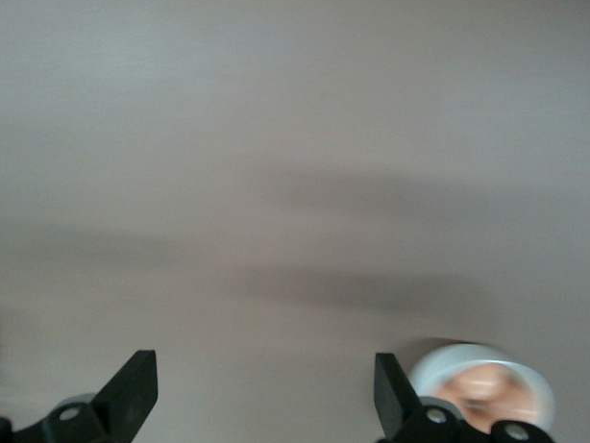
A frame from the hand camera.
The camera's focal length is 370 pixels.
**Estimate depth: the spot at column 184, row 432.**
Maybe 15.3 in.

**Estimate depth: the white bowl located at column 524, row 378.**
Maybe 13.6 in.

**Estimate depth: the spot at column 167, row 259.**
Maybe 13.4 in.

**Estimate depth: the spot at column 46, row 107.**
Maybe 11.9 in.

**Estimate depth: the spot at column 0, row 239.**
Maybe 13.0 in.

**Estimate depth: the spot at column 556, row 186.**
Maybe 13.2 in.

